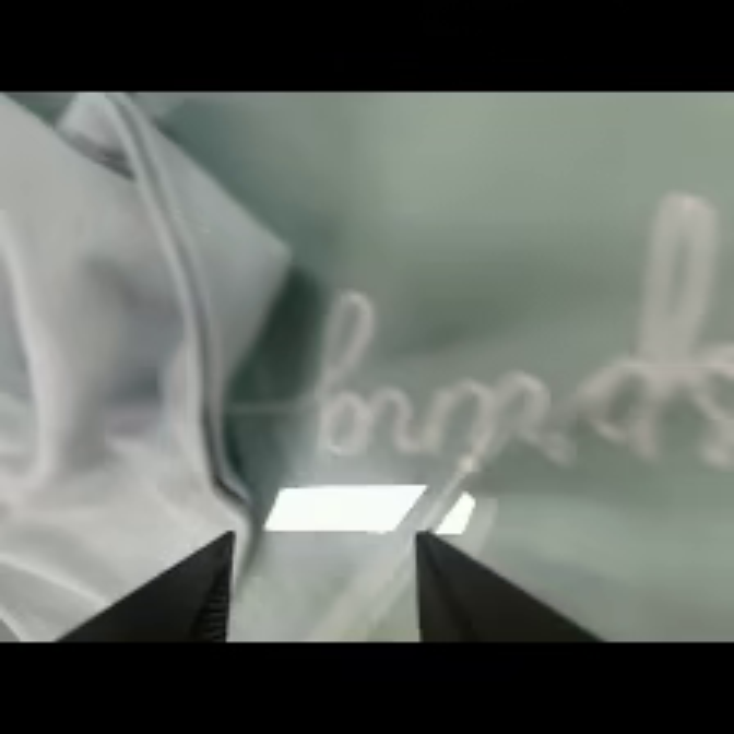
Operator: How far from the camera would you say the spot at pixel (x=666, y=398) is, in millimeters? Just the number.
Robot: 143
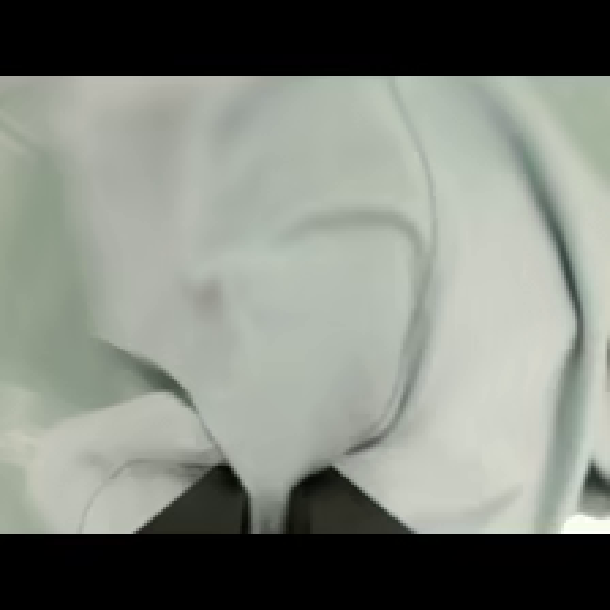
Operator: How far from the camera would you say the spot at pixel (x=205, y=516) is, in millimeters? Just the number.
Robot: 137
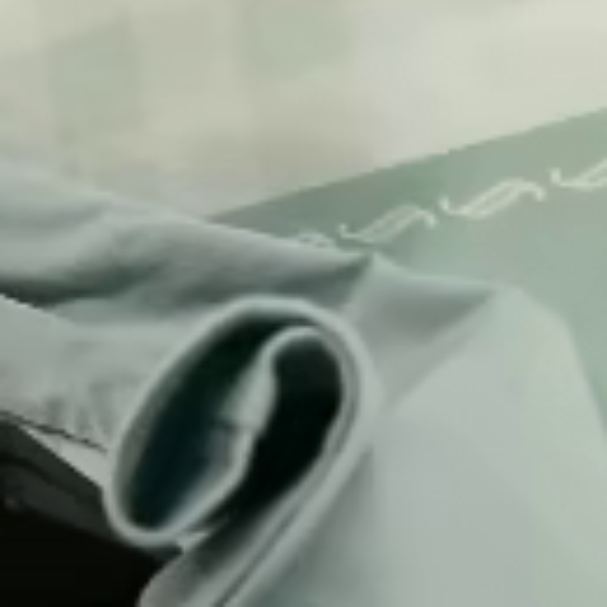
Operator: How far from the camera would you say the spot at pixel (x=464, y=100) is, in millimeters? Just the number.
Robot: 377
